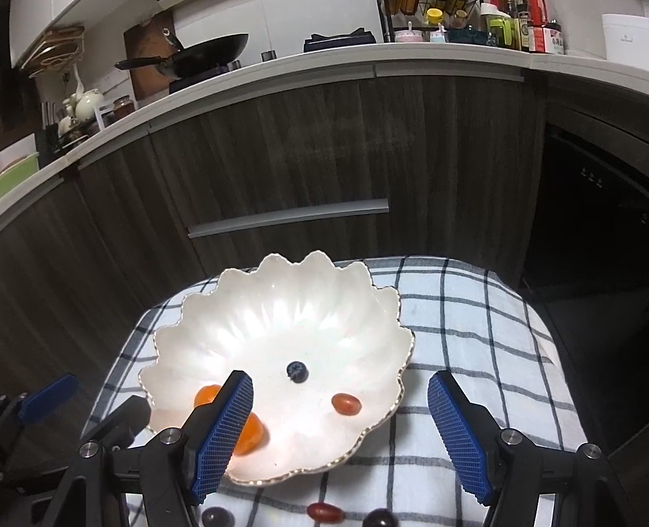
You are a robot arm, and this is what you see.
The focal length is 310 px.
The distance from the camera to the small red cherry tomato at pixel [346, 403] comes out to 25.8 centimeters.
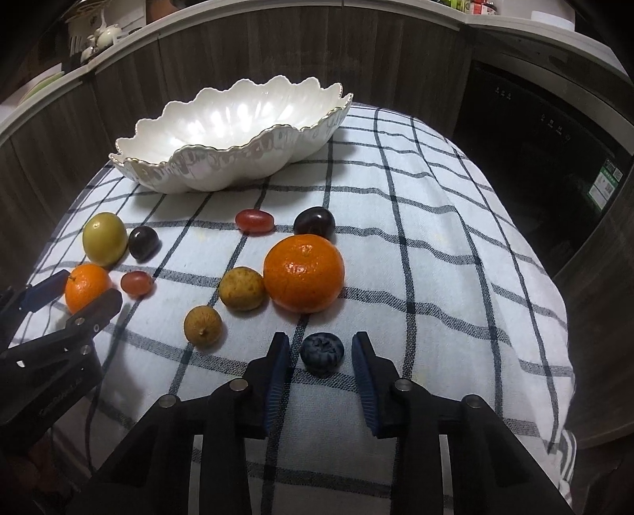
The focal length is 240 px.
The distance from the camera to point [413, 133] comes out to 28.9 centimeters.
